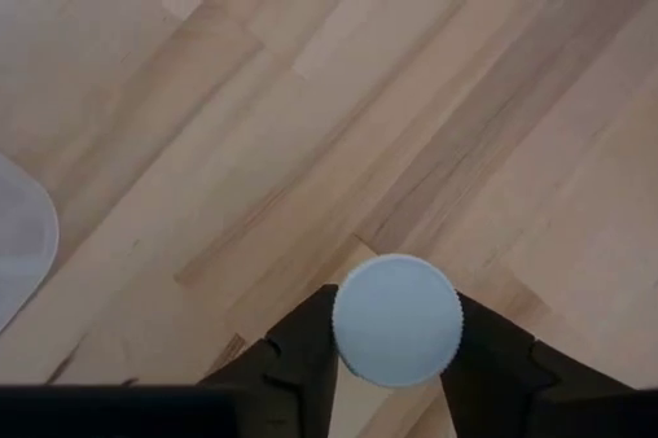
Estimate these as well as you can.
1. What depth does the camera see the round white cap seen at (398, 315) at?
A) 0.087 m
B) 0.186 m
A) 0.087 m
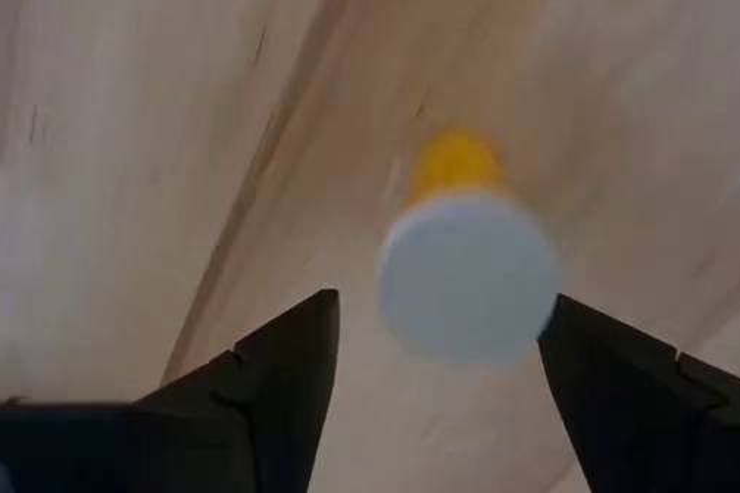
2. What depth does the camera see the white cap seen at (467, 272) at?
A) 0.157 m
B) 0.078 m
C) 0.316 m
B) 0.078 m
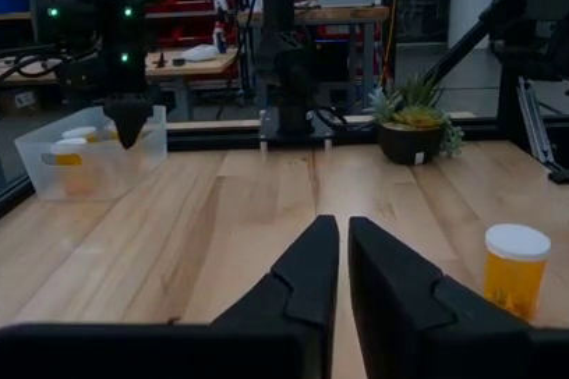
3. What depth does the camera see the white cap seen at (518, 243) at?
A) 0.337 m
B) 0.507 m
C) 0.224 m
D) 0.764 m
A) 0.337 m
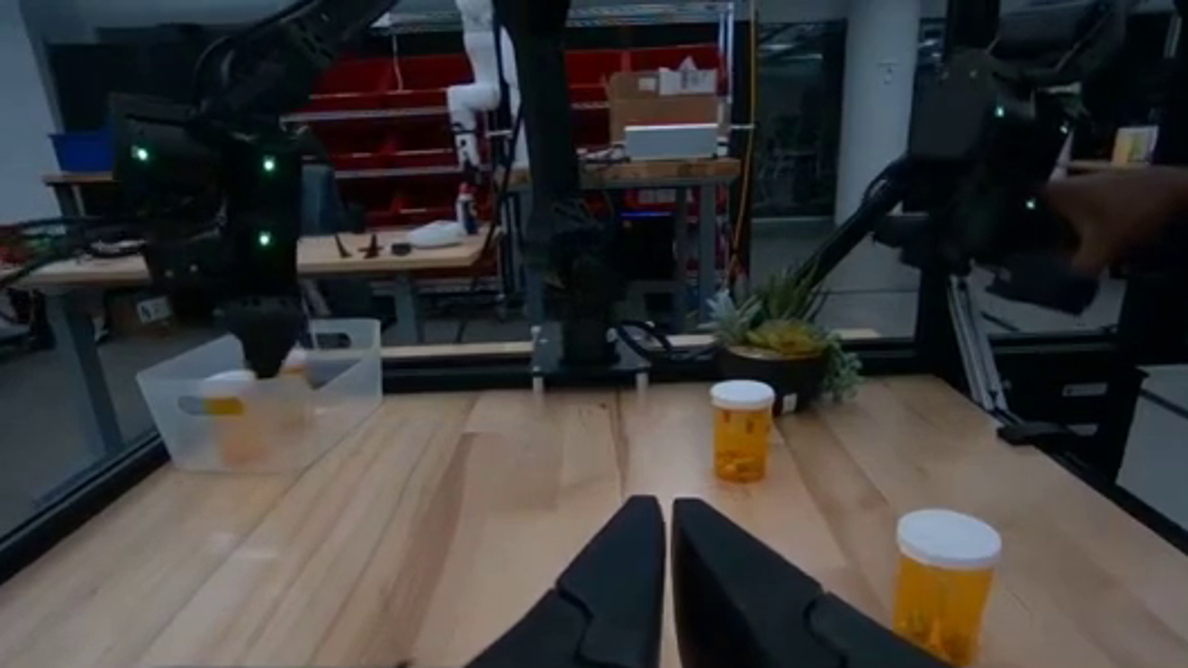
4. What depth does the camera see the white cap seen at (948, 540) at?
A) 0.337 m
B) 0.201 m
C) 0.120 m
A) 0.337 m
